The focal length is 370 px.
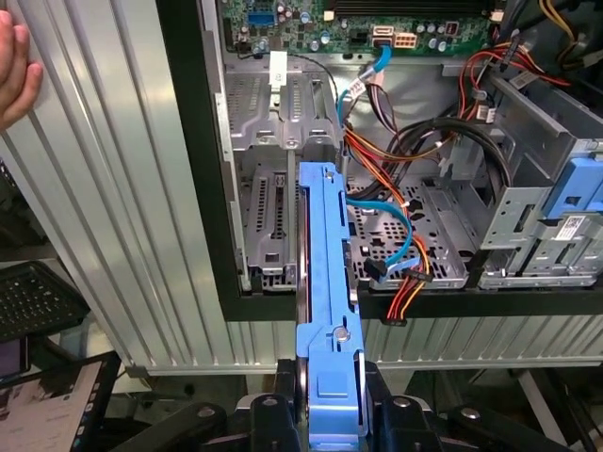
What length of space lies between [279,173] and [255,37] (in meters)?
0.147

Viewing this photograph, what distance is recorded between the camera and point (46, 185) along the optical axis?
44.5 cm

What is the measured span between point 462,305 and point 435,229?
8.6 centimetres

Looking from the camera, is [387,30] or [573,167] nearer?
[573,167]

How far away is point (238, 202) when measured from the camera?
264 millimetres

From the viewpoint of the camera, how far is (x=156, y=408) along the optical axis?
95.24 inches

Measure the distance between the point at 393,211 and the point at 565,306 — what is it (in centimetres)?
18.5

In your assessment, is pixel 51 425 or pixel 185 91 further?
pixel 51 425

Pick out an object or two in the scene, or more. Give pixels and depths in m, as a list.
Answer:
- case [184, 188]: 0.457 m

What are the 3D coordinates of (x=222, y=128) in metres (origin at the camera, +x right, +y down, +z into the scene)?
(-0.047, -0.062, 0.223)

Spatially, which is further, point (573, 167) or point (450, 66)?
point (450, 66)

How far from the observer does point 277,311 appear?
0.331 m

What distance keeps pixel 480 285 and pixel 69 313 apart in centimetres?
73.5

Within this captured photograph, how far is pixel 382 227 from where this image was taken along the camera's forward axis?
38.7 cm

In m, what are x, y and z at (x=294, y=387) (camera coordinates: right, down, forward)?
(-0.002, 0.053, 0.125)

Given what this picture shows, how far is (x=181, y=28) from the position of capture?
0.597ft

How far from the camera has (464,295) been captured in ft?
1.058

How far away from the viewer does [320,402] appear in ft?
0.396
